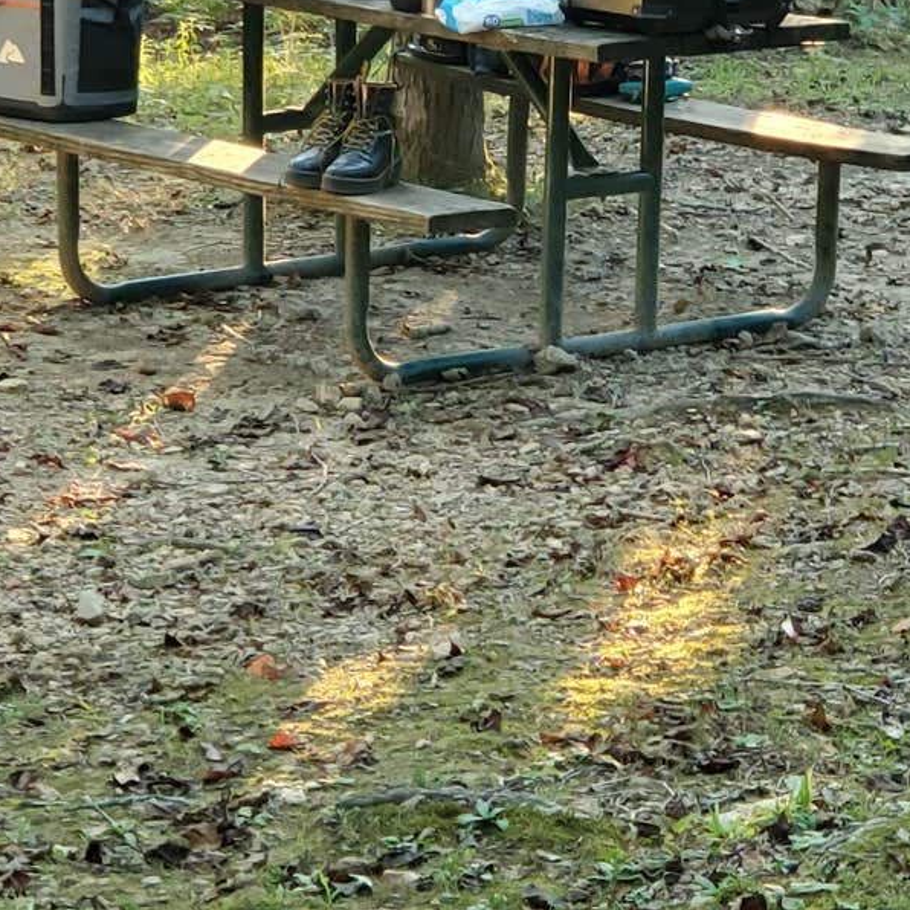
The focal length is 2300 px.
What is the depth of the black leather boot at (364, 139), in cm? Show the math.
Edges: (364, 85), (364, 195)
Physical size ≈ 33.5 cm
Size in pixels = 195 − 85 = 110 px
Distance from the camera = focal length × physical size ÷ size in pixels = 2300 × 33.5 ÷ 110 = 700.5 cm
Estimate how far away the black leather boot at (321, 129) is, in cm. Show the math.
Edges: (353, 80), (298, 187)
Physical size ≈ 37.7 cm
Size in pixels = √((353 − 298)² + (187 − 80)²) = 120 px
Distance from the camera = focal length × physical size ÷ size in pixels = 2300 × 37.7 ÷ 120 = 722.6 cm
